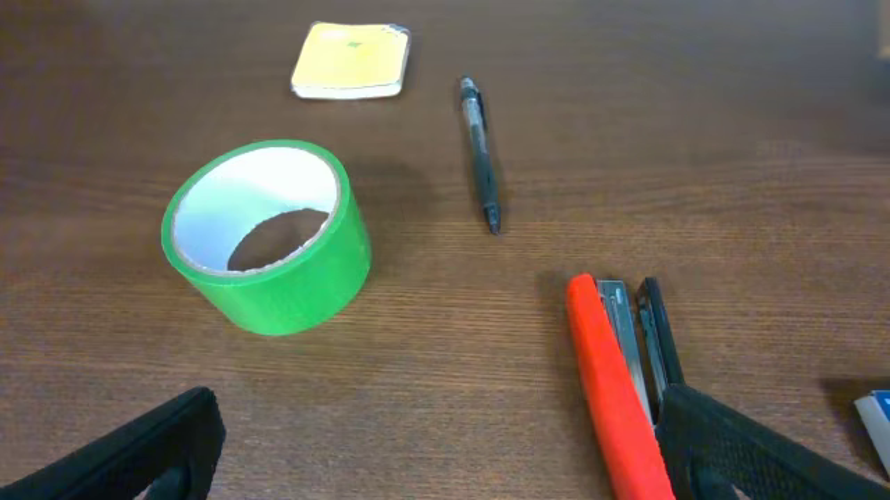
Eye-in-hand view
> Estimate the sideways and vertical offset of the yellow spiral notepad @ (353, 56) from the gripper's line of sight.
7.1 centimetres to the left / 5.5 centimetres up
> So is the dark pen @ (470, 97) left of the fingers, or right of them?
right
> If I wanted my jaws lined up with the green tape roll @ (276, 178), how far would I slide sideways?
9.2 centimetres to the left
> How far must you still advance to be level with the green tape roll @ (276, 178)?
about 16.8 centimetres
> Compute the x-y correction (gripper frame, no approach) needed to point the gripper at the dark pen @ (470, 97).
1.7 centimetres to the right / 3.0 centimetres up
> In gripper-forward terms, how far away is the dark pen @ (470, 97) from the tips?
about 25.8 centimetres
